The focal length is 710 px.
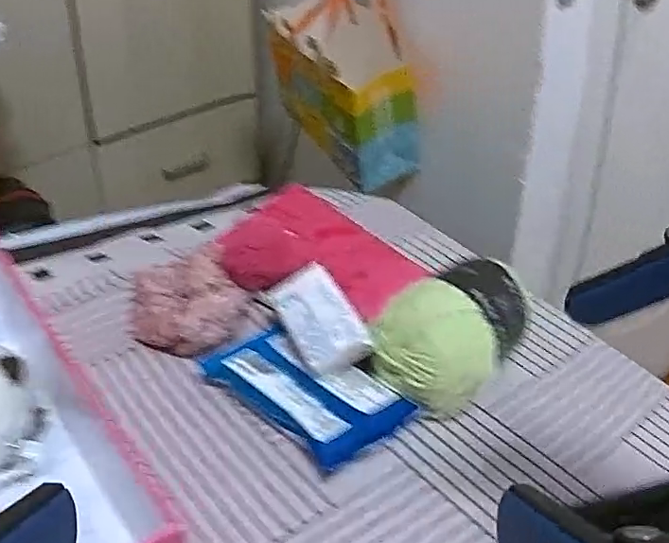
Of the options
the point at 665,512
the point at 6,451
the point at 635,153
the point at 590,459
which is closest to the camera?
the point at 665,512

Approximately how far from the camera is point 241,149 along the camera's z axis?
1.41 m

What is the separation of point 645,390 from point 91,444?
37.6 cm

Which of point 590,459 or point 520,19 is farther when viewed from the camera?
point 520,19

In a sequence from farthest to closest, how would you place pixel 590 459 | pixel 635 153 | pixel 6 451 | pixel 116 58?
1. pixel 116 58
2. pixel 635 153
3. pixel 590 459
4. pixel 6 451

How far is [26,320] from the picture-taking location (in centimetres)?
37.5

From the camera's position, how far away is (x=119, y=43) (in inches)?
44.53

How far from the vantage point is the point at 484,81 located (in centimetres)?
88.9

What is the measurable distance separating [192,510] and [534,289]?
29.49 inches

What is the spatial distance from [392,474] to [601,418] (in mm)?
154

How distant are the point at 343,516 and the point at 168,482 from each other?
104 millimetres

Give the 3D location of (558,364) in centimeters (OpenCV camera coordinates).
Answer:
(16.5, 6.6, 49.6)

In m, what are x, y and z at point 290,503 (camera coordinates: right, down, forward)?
(-0.024, 0.131, 0.385)

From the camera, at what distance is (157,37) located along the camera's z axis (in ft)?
3.84

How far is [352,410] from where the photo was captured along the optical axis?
0.42 metres

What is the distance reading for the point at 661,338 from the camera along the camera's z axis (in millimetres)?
1336

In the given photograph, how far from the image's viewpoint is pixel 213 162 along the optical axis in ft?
4.51

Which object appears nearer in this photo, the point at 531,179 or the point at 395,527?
the point at 395,527

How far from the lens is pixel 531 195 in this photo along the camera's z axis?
91.1 centimetres

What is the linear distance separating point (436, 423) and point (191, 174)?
1017 mm

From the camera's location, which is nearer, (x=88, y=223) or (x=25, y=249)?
(x=25, y=249)

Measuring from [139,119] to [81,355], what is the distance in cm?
82.9

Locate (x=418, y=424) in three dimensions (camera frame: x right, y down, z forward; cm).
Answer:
(5.4, 9.7, 44.2)
